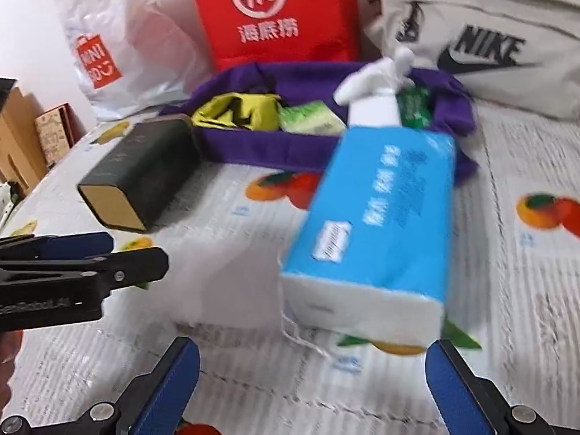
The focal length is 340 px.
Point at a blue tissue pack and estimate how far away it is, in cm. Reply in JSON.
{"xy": [366, 268], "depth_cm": 16.9}
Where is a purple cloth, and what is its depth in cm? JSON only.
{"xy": [300, 84], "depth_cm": 46.1}
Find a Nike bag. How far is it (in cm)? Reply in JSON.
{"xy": [527, 51], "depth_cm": 31.4}
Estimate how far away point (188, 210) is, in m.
0.316
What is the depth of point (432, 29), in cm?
36.0
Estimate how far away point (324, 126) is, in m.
0.320
